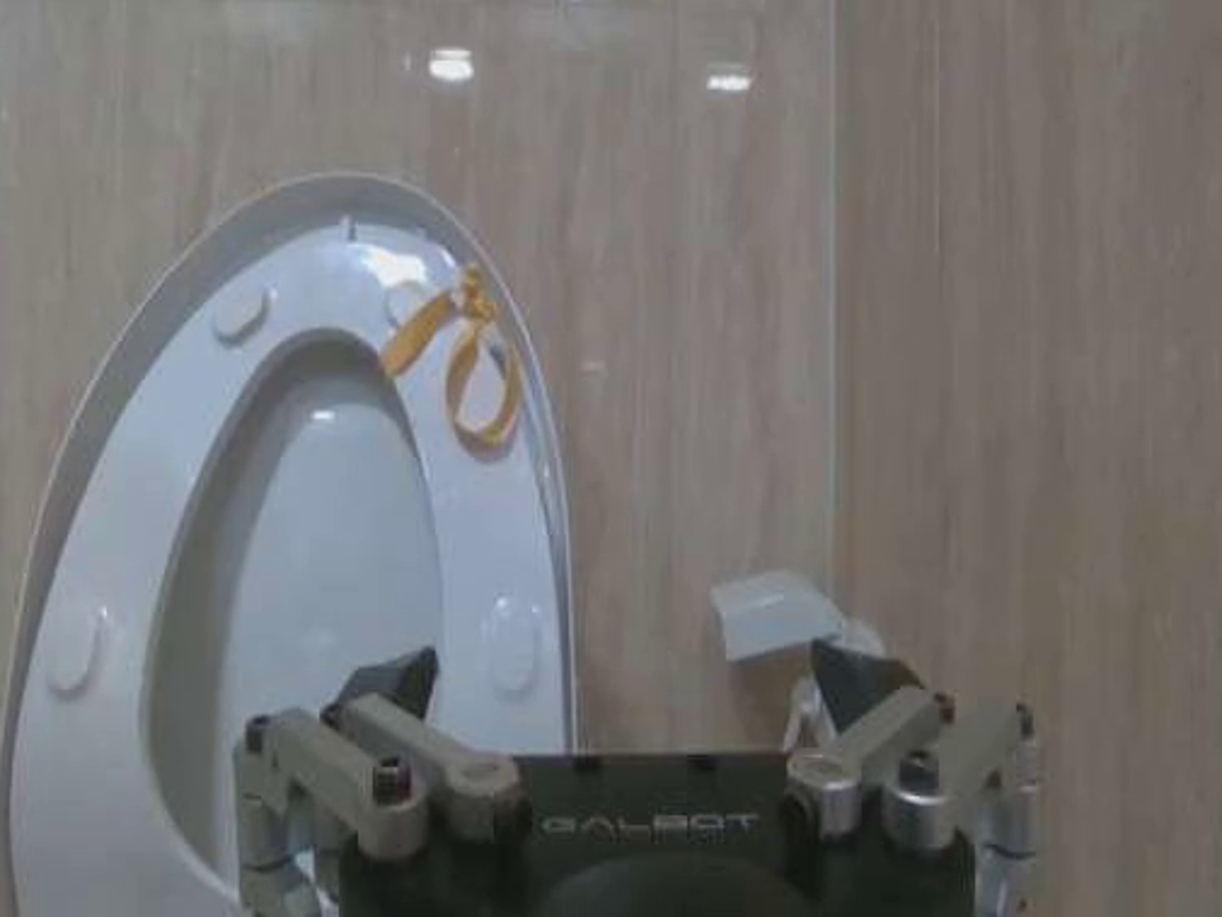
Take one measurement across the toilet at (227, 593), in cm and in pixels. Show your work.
True size: about 38.7 cm
Opposite edges: (29, 566), (573, 641)
Size in the image = sqrt((573 - 29)^2 + (641 - 566)^2) = 549 px
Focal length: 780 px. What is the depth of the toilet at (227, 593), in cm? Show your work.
Distance = focal length * true size / size in the image = 780 * 38.7 / 549 = 55.0 cm
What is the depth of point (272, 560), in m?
0.60
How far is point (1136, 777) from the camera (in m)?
0.38
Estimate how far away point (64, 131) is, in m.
0.85
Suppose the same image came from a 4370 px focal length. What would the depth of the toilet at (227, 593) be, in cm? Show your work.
Distance = focal length * true size / size in the image = 4370 * 38.7 / 549 = 308.0 cm
